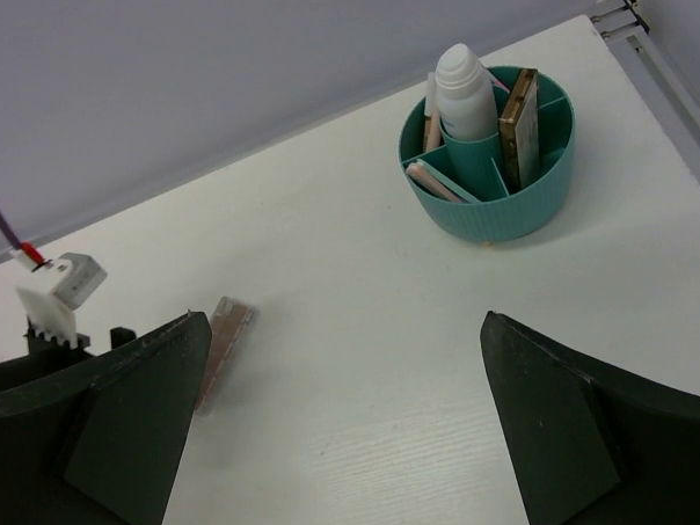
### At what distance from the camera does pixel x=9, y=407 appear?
7.0 cm

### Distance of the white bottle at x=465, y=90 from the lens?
33.0 cm

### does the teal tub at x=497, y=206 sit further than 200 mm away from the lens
yes

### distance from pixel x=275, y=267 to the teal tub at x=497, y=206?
27.5 cm

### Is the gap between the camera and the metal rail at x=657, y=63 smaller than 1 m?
yes

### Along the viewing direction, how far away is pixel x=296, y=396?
46.1 cm

